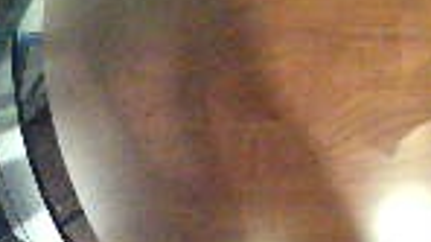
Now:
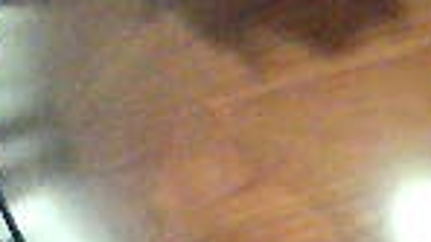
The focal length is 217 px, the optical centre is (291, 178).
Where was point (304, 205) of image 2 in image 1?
out of view
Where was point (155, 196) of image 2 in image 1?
[389, 65]
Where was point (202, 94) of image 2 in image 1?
out of view
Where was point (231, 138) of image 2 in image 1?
out of view
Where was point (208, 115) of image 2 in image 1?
out of view
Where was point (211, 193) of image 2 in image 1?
out of view
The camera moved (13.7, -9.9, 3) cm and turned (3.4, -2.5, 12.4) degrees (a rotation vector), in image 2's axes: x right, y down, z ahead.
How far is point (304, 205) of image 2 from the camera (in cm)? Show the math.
Match in image 1: out of view, so can't triangulate
Estimated depth ≈ 9.9 cm
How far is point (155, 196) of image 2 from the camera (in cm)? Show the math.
Match in image 1: (389, 65)
Lens distortion: too large to triangulate
Estimated depth ≈ 11.2 cm
